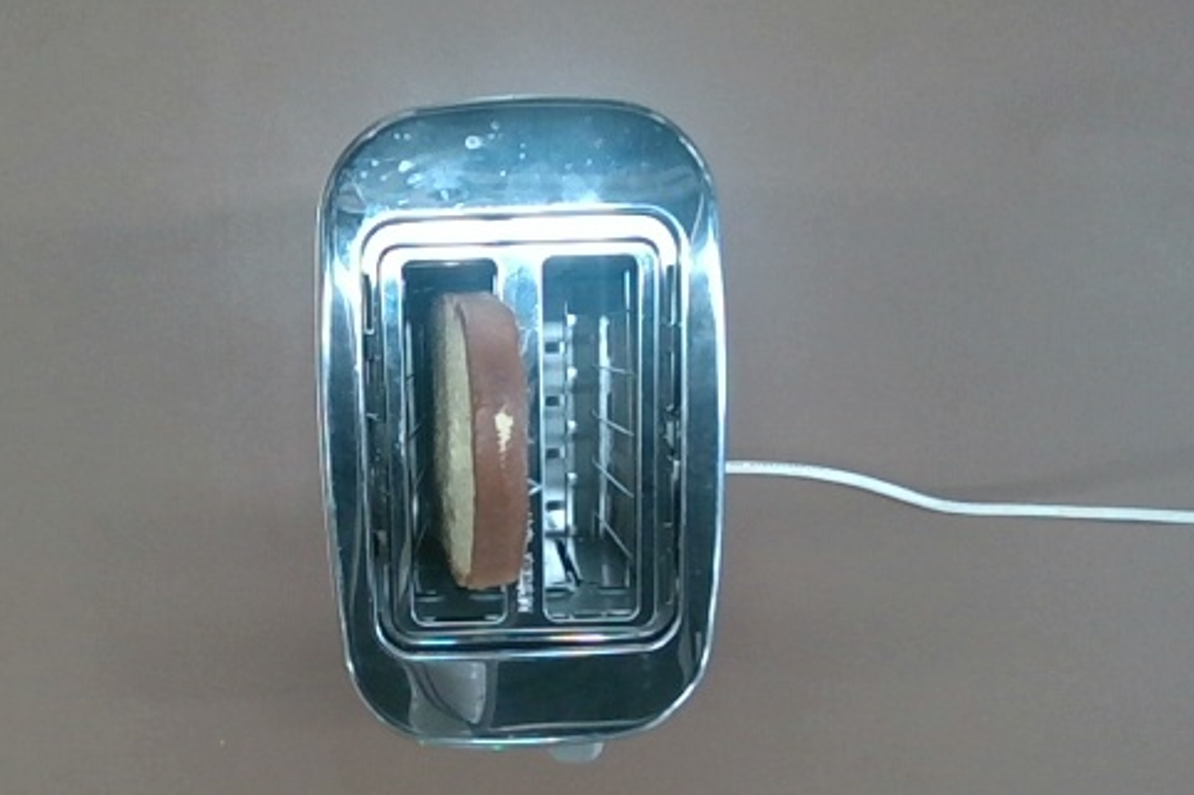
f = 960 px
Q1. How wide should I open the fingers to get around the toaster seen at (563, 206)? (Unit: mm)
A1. roughly 155 mm

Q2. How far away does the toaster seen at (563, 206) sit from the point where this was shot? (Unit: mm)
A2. About 352 mm from the camera.

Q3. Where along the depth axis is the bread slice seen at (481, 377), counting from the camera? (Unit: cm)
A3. 31.4 cm.

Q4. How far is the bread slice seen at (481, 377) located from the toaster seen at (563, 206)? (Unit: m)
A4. About 0.084 m.

